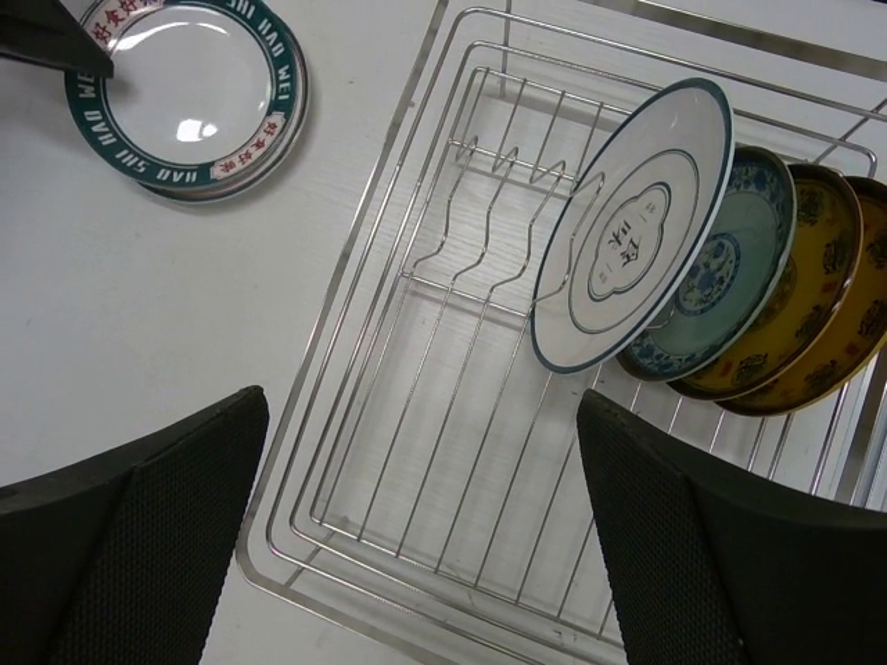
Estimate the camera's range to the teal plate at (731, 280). The teal plate at (731, 280) sits about 12 inches away.
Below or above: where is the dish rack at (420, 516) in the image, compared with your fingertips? In the image, the dish rack at (420, 516) is below the fingertips.
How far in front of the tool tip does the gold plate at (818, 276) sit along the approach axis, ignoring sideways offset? 5 inches more.
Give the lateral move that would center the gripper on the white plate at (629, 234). Should be 5 inches to the right.
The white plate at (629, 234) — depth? Maybe 13 inches.
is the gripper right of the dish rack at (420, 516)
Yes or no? yes
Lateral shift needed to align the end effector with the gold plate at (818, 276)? Roughly 8 inches to the right for the gold plate at (818, 276).
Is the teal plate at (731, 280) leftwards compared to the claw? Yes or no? no
